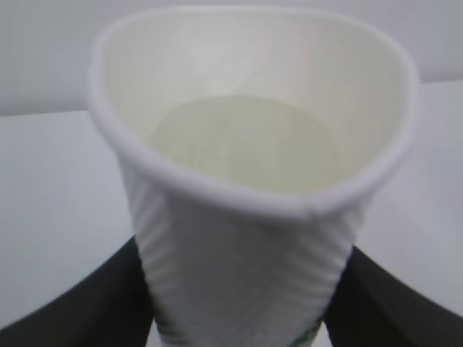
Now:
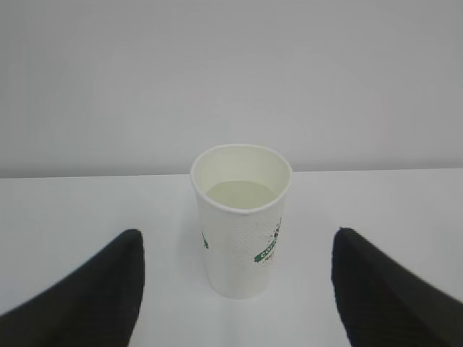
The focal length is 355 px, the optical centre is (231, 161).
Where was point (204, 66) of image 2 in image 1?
out of view
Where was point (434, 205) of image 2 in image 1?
[419, 130]
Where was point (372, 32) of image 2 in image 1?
out of view
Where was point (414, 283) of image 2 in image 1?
on the gripper
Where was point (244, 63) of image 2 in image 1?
out of view
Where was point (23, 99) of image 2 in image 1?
out of view
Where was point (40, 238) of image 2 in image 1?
out of view
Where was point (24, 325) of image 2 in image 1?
on the gripper
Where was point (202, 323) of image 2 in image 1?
hidden
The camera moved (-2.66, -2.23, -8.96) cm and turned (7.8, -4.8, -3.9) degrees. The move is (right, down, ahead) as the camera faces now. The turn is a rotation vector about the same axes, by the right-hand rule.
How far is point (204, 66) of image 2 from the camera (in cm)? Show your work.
In image 1: out of view, so can't triangulate
Depth ≈ 41.1 cm
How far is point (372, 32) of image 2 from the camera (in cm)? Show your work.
In image 1: out of view, so can't triangulate
Depth ≈ 39.5 cm
